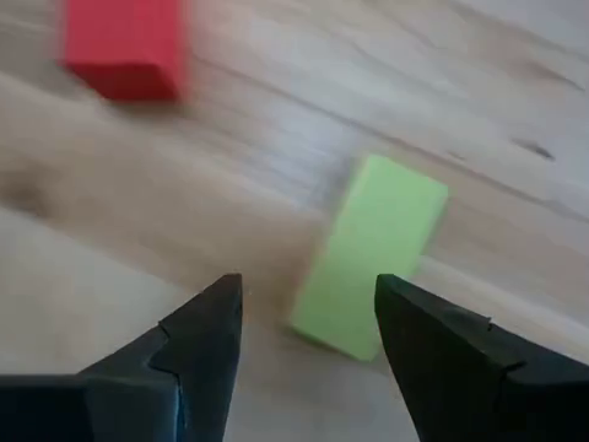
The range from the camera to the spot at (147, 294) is 13.4 centimetres.
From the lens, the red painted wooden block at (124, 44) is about 10.8 centimetres away.
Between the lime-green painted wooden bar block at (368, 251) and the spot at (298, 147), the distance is 4.3 centimetres.
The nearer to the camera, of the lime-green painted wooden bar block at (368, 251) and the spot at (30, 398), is the spot at (30, 398).
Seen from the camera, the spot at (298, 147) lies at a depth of 13.9 centimetres.
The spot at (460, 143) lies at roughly 14.2 centimetres from the camera.
